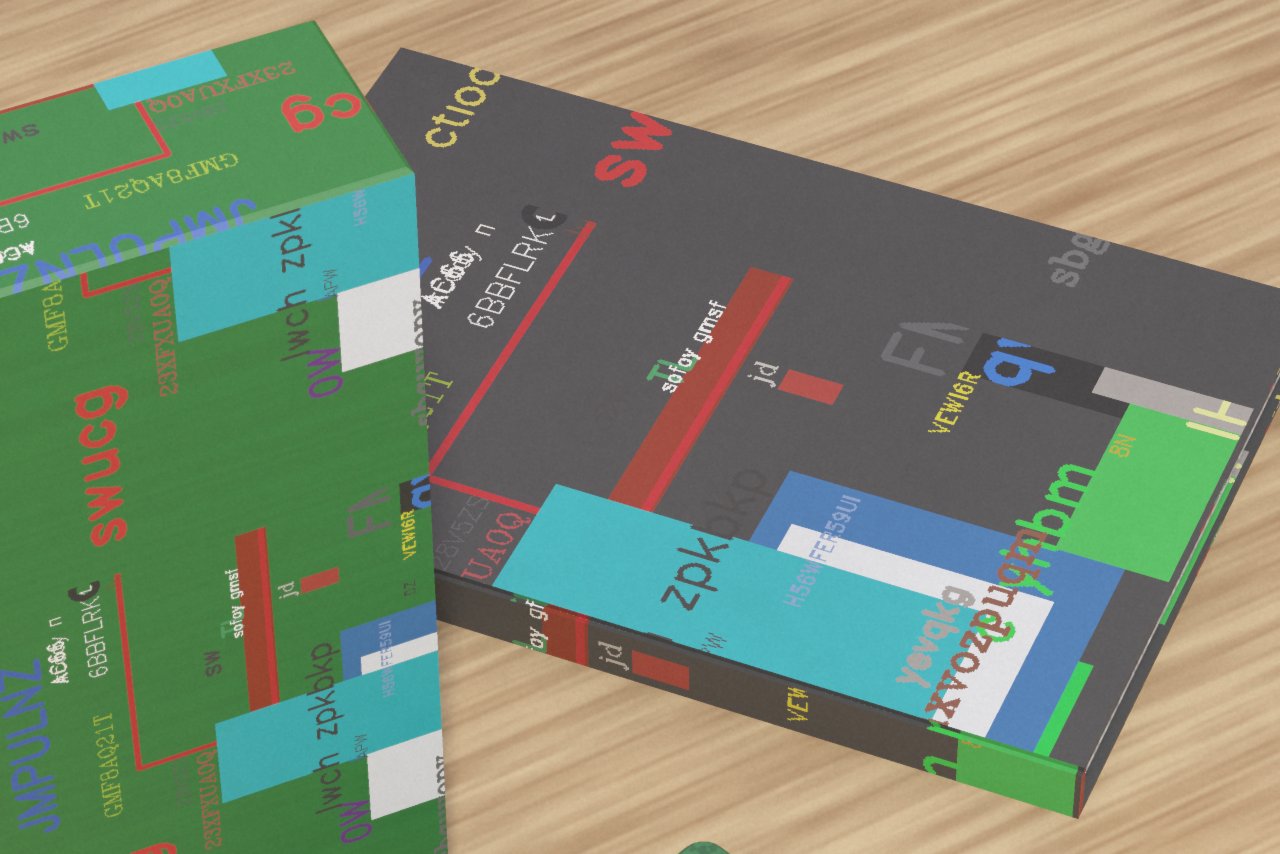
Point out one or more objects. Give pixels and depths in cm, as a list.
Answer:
- book (813, 430): 84.0 cm

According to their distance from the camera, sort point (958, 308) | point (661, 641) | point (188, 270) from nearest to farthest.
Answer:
point (188, 270) < point (661, 641) < point (958, 308)

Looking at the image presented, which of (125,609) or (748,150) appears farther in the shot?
(748,150)

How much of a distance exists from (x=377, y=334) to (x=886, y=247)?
0.23m

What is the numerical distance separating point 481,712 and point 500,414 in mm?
60

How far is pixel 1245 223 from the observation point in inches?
35.22

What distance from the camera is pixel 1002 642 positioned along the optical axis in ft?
2.64

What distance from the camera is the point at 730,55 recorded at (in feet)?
3.05

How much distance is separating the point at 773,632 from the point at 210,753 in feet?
0.43

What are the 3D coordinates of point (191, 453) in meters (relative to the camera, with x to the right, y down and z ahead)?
(-0.060, 0.004, 0.664)

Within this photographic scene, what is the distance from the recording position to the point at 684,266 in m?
0.87

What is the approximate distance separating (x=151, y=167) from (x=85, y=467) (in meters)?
0.04

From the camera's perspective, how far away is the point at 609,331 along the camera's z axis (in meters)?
0.86

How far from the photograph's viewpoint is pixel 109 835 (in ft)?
2.32

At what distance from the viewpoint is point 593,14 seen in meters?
0.94

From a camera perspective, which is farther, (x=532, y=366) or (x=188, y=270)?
(x=532, y=366)

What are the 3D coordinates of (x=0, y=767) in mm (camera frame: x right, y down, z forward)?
(-89, 48, 688)

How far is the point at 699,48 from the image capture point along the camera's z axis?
93.1cm
